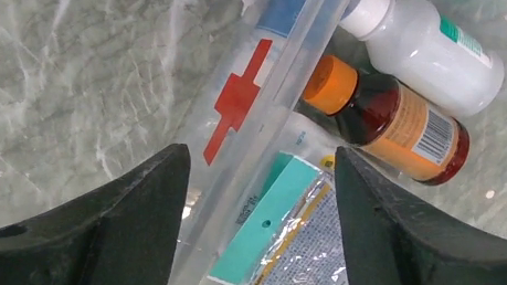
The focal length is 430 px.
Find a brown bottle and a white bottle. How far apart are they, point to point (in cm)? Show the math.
Brown bottle: at (383, 118), depth: about 22.7 cm
White bottle: at (413, 43), depth: about 22.5 cm
Difference in the image plane: about 4.2 cm
Depth difference = 22.7 - 22.5 = 0.2 cm
Distance = sqrt(difference in the image plane^2 + depth difference^2) = sqrt(4.2^2 + 0.2^2) = 4.2 cm
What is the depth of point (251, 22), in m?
0.238
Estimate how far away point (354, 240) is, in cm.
11.0
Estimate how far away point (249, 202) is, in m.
0.228
